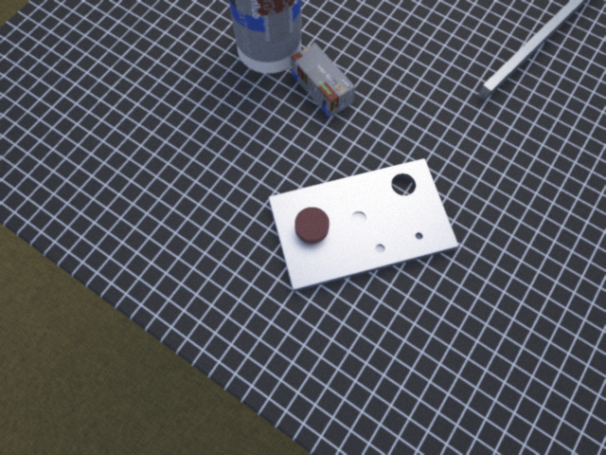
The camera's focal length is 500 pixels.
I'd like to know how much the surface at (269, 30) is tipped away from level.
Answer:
Around 90°
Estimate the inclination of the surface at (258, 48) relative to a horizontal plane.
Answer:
Around 90°
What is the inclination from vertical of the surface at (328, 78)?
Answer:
Around 90°
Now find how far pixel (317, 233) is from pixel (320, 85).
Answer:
Around 5 in
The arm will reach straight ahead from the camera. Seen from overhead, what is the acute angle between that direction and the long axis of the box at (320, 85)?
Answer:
Around 36°
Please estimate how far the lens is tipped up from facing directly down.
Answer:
Around 20°
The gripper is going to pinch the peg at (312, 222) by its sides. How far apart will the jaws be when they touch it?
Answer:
Around 1 in
